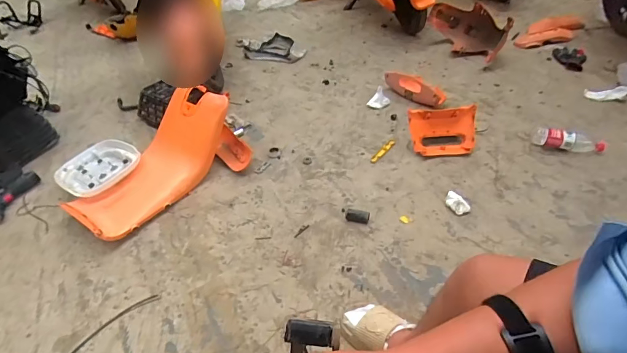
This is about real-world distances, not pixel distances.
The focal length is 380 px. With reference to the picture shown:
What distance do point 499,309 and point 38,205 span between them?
61.29 inches

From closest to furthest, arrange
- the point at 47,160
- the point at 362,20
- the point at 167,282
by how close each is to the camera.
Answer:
the point at 167,282, the point at 47,160, the point at 362,20

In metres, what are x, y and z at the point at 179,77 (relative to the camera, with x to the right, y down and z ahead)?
(-0.619, -0.455, 1.768)

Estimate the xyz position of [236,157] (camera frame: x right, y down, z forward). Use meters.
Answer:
(-0.297, -0.072, 1.475)

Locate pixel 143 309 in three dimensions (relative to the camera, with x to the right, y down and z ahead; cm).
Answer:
(-46.4, 36.1, 104.7)

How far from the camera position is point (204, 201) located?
1337mm

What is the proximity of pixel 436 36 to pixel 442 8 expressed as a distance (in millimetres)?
146

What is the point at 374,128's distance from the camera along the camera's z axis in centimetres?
156.1

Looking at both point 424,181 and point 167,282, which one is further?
point 424,181

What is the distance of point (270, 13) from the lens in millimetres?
2492

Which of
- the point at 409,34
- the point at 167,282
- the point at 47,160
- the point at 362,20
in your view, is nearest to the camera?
the point at 167,282

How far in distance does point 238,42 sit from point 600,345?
2.208m

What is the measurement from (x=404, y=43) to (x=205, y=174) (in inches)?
52.34

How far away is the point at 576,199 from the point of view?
120.0 cm

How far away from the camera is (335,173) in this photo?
4.514 feet

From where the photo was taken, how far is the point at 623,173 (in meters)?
1.247

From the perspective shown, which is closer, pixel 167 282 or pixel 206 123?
pixel 167 282

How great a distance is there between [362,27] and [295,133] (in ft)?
3.641

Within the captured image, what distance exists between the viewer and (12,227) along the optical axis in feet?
4.335

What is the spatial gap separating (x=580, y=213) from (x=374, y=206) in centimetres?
60.5

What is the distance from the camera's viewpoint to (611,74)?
1.682 metres

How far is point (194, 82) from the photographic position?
1.776 m
